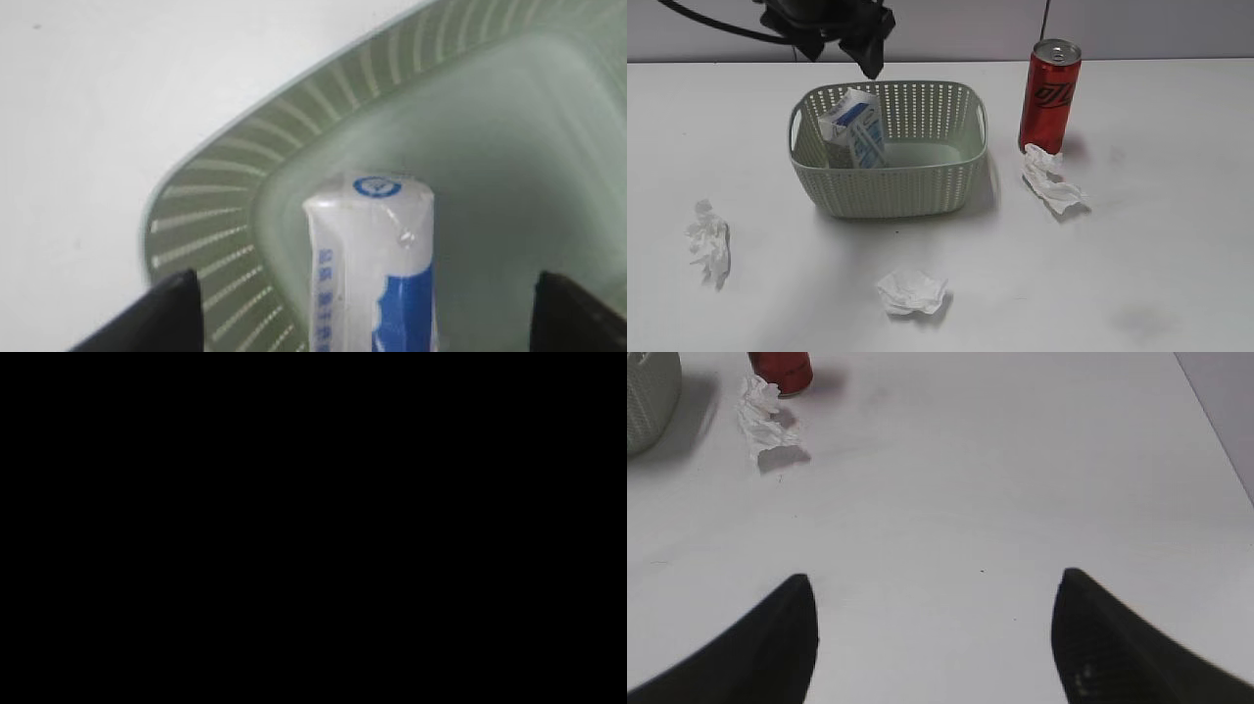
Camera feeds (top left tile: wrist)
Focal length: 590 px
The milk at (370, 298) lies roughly 0.051 metres from the fingertips.
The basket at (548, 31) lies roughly 0.190 metres from the fingertips.
